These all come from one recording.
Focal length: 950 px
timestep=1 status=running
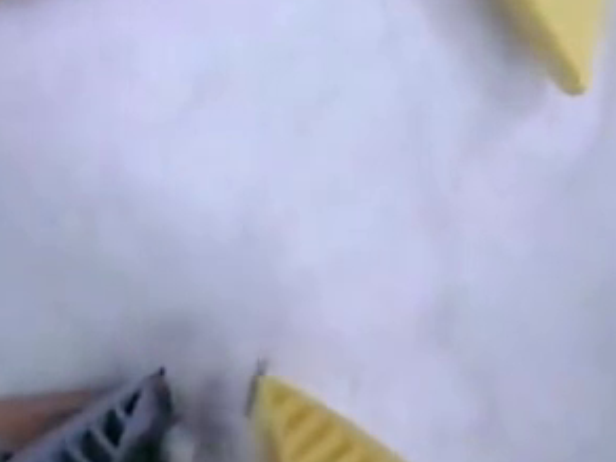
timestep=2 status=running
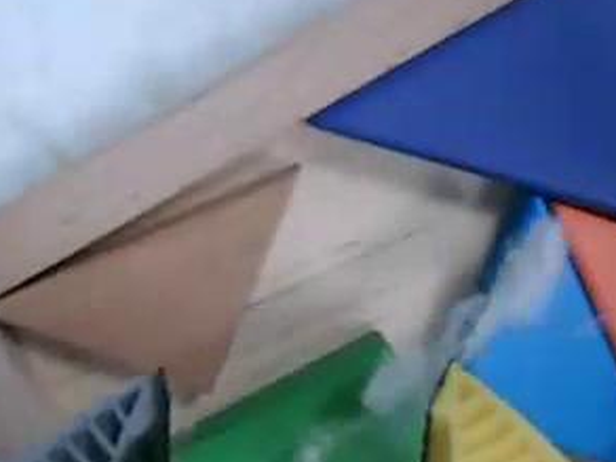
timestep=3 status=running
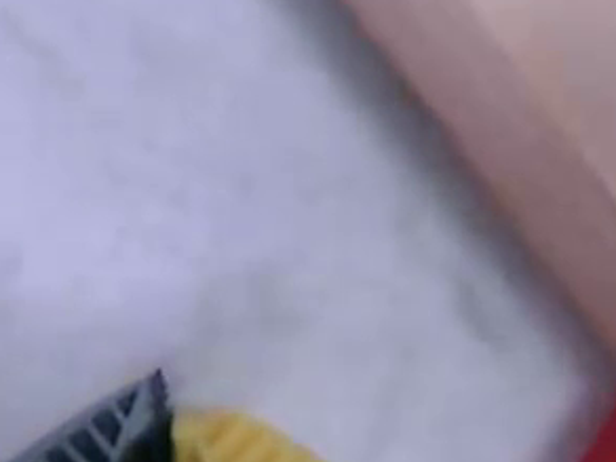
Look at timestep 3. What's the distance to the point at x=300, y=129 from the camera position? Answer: Roughly 4.6 in.
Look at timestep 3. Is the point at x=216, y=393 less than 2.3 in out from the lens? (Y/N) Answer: N.
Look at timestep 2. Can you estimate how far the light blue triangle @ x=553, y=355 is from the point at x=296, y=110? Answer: Roughly 2.0 in.
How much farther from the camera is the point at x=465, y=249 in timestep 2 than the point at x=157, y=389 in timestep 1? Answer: 0.8 in.
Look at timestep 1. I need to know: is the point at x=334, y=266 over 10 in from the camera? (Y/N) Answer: N.
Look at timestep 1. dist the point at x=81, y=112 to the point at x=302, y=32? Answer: Roughly 1.2 in.
